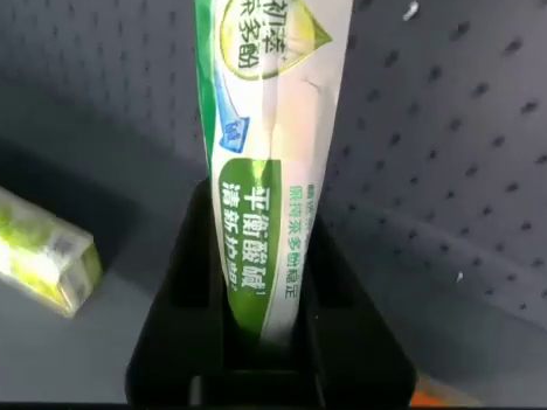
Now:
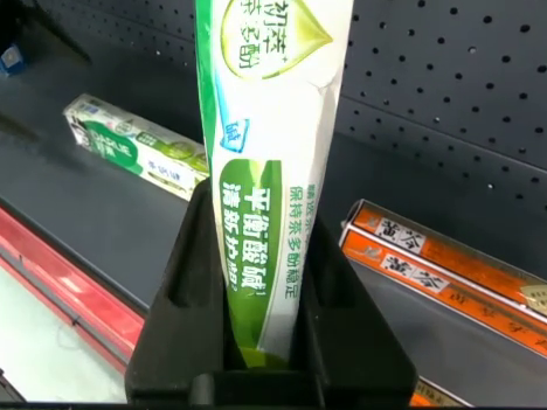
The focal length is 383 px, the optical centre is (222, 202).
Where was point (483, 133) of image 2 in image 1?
[388, 196]
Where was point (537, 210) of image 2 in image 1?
[446, 283]
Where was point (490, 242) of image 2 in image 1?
[398, 327]
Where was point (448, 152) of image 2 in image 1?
[349, 213]
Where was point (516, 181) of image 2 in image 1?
[424, 251]
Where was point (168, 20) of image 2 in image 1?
[8, 27]
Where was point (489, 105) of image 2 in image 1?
[394, 164]
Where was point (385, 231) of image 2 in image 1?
hidden
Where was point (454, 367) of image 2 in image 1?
out of view
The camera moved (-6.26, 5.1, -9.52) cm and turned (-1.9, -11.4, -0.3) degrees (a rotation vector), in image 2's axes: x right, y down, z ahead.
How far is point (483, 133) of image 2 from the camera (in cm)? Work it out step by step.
Match in image 1: (388, 196)
Lens distortion: small
Without the rotation = (388, 196) rotated by (1.9, 11.4, 0.3) degrees = (489, 183)
Shift in y = 183 − 133 = 50 px
Pixels from centre = 183 − 202 = -19 px
Depth = (focal length × move down − pixels from centre × move ahead) / shift = (383 × 5.1 − (-19) × (-9.52)) / 50 = (1953.3 − 180.88) / 50 = 1772.42 / 50 = 35.4 cm
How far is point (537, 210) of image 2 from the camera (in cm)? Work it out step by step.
Match in image 1: (446, 283)
Lens distortion: small
Without the rotation = (446, 283) rotated by (1.9, 11.4, 0.3) degrees = (561, 283)
Shift in y = 283 − 210 = 73 px
Pixels from centre = 283 − 202 = 81 px
Depth = (focal length × move down − pixels from centre × move ahead) / shift = (383 × 5.1 − 81 × (-9.52)) / 73 = (1953.3 − (-771.12)) / 73 = 2724.42 / 73 = 37.3 cm
